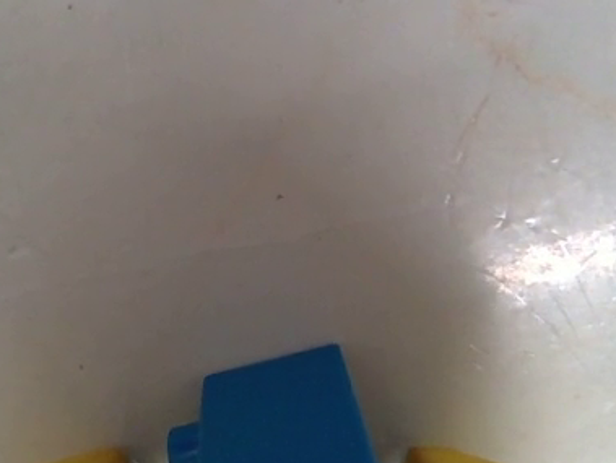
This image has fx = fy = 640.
Question: Range to the spot at [49, 434]? (Unit: millimeters)
Answer: 86 mm.

Question: Guess how far the spot at [225, 392] is from the lens. (Unit: millimeters)
Answer: 79 mm.

Question: Depth reading at the spot at [153, 454]? (Unit: millimeters)
Answer: 89 mm.

Question: Estimate the camera's range to the spot at [134, 402]. (Unit: millimeters)
Answer: 86 mm.

Question: How far is the spot at [153, 454] from the spot at [553, 44]? (Unit: millimeters)
Answer: 75 mm.

Question: Let me know the depth of the spot at [553, 44]. (Unit: millimeters)
Answer: 77 mm.

Question: Estimate how far from the lens the spot at [203, 47] is. (Unit: millimeters)
Answer: 72 mm.

Question: I'd like to know the distance between the spot at [285, 419] and the spot at [134, 402]. (Unit: millimeters)
Answer: 26 mm.

